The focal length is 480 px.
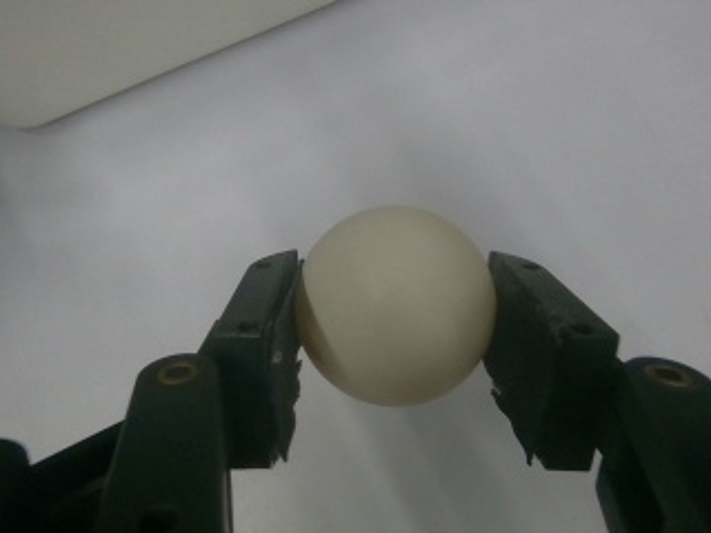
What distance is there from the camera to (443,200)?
217 mm

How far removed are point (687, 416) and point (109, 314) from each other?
0.19 metres

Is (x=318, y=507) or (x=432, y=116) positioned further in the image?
(x=432, y=116)

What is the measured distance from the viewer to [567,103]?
0.23 m

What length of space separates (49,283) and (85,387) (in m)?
0.04

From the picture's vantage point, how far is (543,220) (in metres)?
0.22

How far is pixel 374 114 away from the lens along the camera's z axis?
22.4 cm

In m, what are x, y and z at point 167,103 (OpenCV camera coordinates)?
(-0.085, -0.074, 0.216)

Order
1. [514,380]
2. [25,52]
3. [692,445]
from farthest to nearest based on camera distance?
[25,52]
[514,380]
[692,445]

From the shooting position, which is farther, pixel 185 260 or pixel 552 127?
pixel 552 127

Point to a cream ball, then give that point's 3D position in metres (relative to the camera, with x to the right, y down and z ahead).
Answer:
(396, 307), at (0.006, 0.006, 0.074)

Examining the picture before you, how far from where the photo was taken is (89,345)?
188 millimetres

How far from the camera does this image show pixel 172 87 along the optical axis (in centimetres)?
21.8

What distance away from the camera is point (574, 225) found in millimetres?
219

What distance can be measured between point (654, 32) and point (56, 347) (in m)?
0.32

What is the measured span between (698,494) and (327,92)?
0.695ft

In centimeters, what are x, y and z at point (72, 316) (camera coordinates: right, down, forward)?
(-11.3, 2.0, 19.0)

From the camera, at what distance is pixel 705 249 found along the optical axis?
0.22 metres
